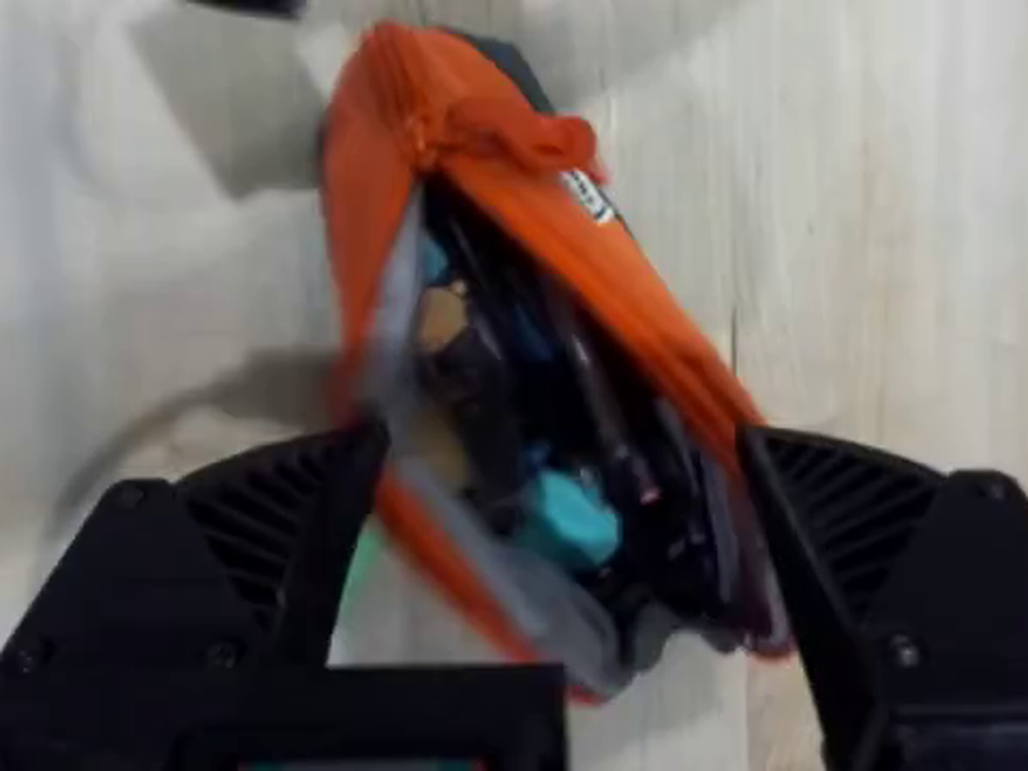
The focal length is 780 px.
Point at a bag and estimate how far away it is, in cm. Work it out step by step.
Position in the image: (572, 521)
Edge pixels: (340, 77), (669, 634)
Size in the image = √((669 − 340)² + (634 − 77)²) = 647 px
Physical size ≈ 21.0 cm
Depth = focal length × physical size ÷ size in the image = 780 × 21.0 ÷ 647 = 25.3 cm
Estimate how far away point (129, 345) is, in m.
0.267
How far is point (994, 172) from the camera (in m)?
0.329
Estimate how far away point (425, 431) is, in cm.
26.3
